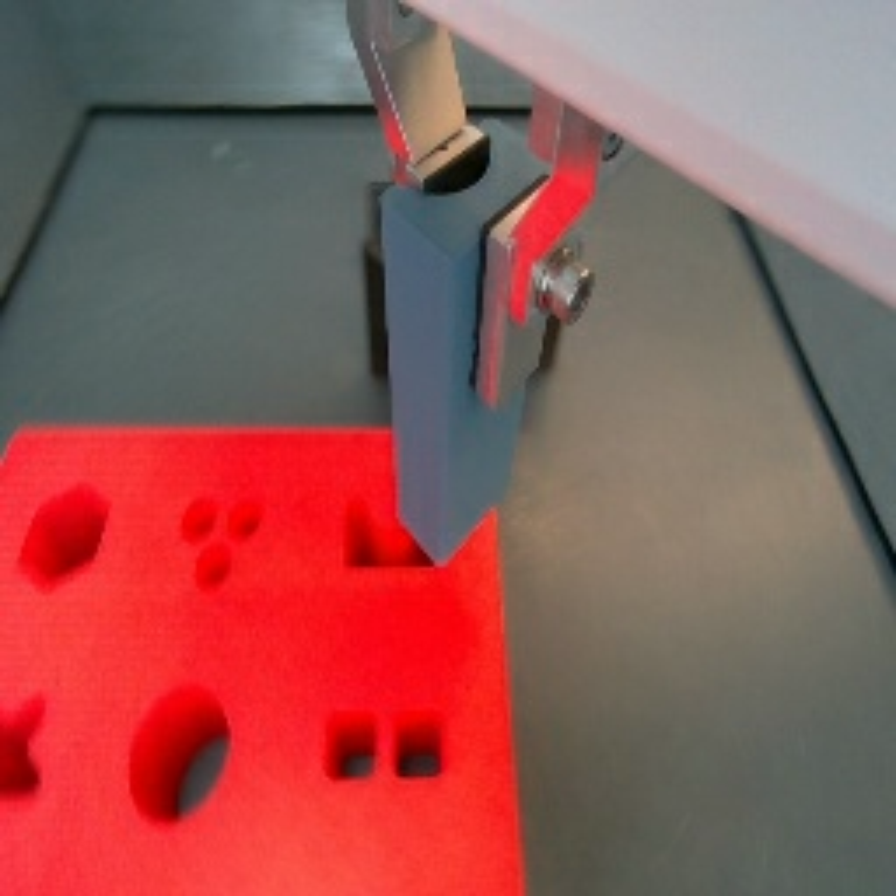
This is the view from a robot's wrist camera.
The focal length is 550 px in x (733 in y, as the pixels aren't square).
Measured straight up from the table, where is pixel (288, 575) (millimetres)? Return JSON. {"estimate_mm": 50}
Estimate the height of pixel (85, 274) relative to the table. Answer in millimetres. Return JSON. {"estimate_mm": 0}
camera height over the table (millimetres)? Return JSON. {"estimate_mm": 261}
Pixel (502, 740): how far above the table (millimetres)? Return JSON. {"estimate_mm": 50}
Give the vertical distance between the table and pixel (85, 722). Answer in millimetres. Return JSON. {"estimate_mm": 50}
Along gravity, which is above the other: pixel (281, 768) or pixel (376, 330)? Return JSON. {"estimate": "pixel (281, 768)"}
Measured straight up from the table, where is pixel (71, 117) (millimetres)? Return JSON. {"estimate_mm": 0}
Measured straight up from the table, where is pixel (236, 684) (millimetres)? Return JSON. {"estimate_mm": 50}
